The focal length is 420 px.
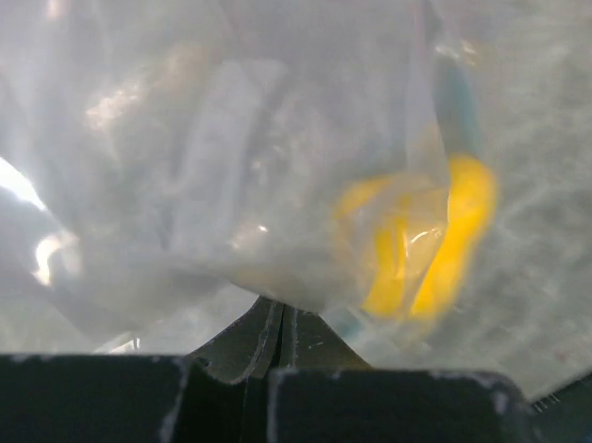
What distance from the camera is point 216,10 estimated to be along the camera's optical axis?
203mm

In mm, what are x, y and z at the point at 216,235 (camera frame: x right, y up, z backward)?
(-46, -8, -242)

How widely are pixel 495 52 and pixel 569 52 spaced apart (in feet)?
0.146

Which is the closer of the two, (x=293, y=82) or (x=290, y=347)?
(x=290, y=347)

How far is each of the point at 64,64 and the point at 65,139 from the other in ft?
0.117

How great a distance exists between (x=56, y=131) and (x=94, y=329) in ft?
0.384

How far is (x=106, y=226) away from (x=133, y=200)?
2.2 centimetres

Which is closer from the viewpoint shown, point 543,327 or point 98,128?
point 98,128

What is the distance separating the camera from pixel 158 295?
25.0 cm

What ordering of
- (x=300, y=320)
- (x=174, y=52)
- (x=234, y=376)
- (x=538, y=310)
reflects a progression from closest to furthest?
(x=234, y=376) → (x=300, y=320) → (x=174, y=52) → (x=538, y=310)

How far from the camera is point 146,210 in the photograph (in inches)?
9.14

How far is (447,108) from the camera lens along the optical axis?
233mm

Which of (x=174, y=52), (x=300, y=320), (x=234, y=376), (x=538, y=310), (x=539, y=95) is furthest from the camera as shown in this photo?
(x=538, y=310)

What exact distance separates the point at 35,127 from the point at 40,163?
0.060ft

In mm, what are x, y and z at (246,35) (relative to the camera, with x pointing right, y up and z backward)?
(-24, 91, -209)

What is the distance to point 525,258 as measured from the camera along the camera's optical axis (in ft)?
0.896

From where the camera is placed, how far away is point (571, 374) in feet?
1.034

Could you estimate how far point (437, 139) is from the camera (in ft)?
0.781

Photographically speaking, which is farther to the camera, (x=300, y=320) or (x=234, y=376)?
(x=300, y=320)

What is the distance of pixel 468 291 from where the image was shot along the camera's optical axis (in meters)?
0.277

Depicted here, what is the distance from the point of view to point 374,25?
0.702 ft

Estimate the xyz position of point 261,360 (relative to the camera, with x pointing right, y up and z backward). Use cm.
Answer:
(-0.6, -2.6, -7.7)

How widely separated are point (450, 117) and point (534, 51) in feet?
0.187
